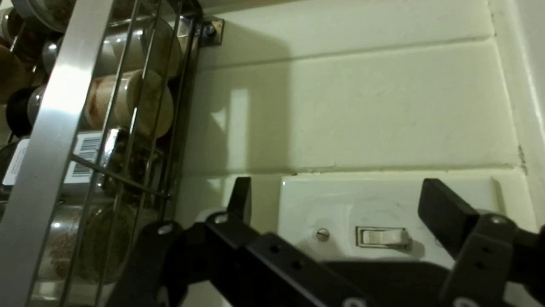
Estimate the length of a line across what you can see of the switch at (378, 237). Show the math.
Actual size ≈ 2.8 cm
Endpoints: (355, 236), (411, 239)
Apparent size = √((411 − 355)² + (239 − 236)²) = 56 px
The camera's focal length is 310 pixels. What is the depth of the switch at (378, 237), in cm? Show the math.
Depth = focal length × actual size ÷ apparent size = 310 × 2.8 ÷ 56 = 15.5 cm
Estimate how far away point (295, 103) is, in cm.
21.3
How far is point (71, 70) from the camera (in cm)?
14.8
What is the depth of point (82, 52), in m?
0.15
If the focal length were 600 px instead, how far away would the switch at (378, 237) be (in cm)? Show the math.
Depth = focal length × actual size ÷ apparent size = 600 × 2.8 ÷ 56 = 30.0 cm
